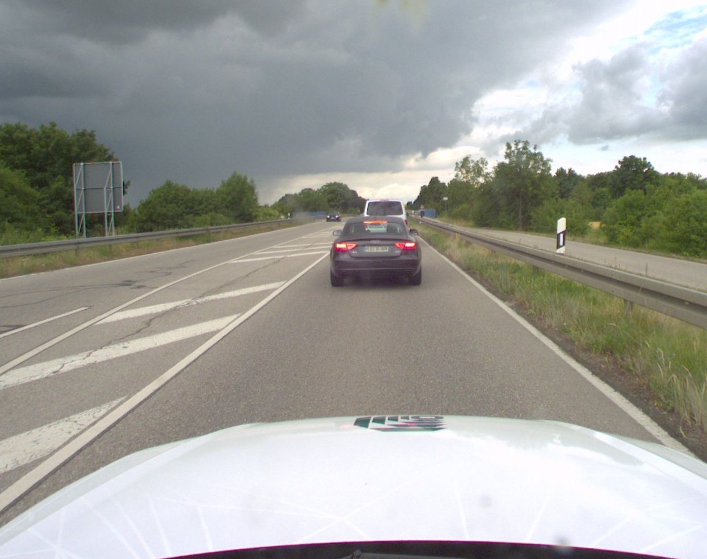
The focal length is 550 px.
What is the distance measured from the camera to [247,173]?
50725 mm

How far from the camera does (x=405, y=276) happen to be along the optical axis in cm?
1053

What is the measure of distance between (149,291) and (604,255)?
13.3 m

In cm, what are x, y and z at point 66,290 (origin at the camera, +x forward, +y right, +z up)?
(1149, -565, -16)

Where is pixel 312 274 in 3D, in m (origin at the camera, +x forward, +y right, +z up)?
(13.27, -0.91, 0.15)

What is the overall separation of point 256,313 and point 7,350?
3063 millimetres

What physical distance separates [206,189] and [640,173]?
5598 centimetres

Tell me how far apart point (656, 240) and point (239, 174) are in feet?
130

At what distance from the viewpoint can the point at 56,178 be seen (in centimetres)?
3621

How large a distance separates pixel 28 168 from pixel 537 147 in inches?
1370

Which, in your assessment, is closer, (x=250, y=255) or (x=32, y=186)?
(x=250, y=255)

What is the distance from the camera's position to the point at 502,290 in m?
9.50

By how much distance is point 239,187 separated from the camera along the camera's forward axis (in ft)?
165

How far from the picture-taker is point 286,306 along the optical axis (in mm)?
8958

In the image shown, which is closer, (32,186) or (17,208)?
(17,208)

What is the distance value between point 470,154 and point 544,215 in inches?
847

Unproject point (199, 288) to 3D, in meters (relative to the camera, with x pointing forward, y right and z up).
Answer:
(11.26, -3.01, -0.13)

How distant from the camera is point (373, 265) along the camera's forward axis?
10.2m

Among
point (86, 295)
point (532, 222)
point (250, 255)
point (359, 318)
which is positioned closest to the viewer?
point (359, 318)

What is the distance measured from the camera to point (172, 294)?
10624mm

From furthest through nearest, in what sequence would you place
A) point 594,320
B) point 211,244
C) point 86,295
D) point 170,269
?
1. point 211,244
2. point 170,269
3. point 86,295
4. point 594,320

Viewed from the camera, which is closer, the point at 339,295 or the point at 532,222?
the point at 339,295

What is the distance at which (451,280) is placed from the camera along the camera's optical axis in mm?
11674
